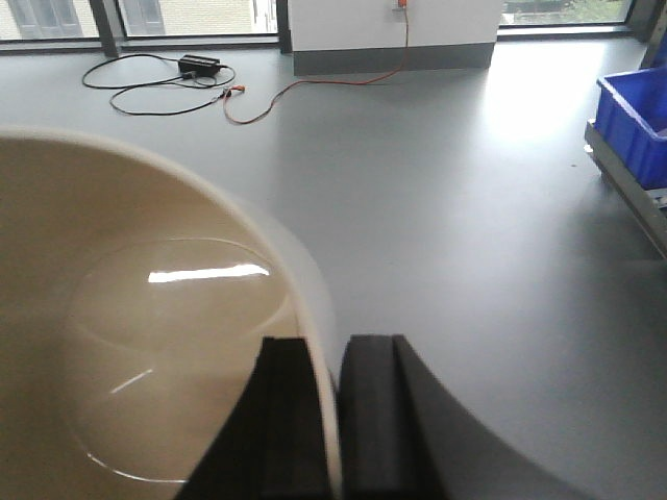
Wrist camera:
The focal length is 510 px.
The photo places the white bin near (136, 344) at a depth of 0.20 metres.
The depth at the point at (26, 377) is 0.19 metres.
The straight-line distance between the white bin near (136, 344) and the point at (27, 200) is 0.07 metres.
